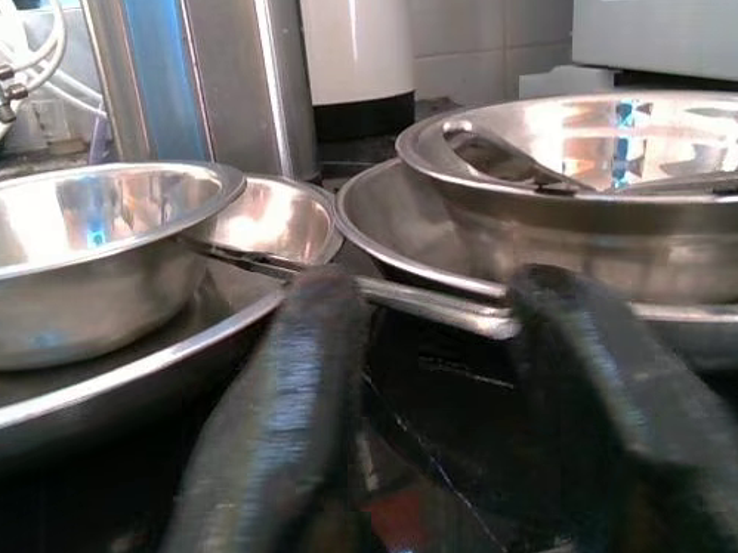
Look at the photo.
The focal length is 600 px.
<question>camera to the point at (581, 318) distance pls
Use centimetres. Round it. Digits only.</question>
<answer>8</answer>
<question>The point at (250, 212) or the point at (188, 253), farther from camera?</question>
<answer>point at (250, 212)</answer>
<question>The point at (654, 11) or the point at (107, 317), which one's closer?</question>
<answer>point at (107, 317)</answer>
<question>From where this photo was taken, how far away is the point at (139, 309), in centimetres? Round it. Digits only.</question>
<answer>18</answer>
